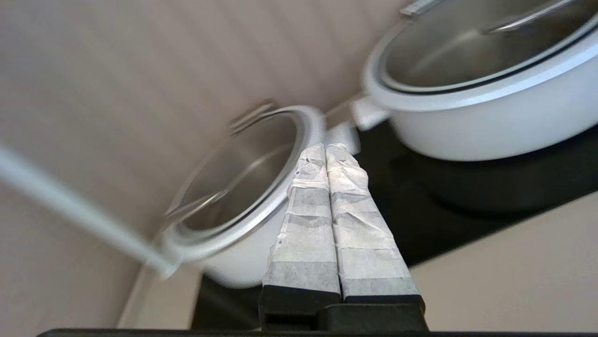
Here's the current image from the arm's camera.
The real-world distance between the spot at (288, 62) and the spot at (494, 135) is approximately 424 mm.
Looking at the spot at (494, 135) and the spot at (288, 62), the camera sits closer to the spot at (494, 135).
The direct distance between the spot at (94, 95) and the spot at (252, 70) works out to 338 mm.
The photo places the spot at (194, 276) at a depth of 560 mm.
Between the spot at (384, 129) and the spot at (498, 49), the distance is 216 mm.
Relative to the camera, the spot at (384, 129) sits at a depth of 533 mm.
Seen from the camera, the spot at (498, 49) lies at a depth of 482 mm.
The distance between the lens and the spot at (94, 95) is 637 mm.
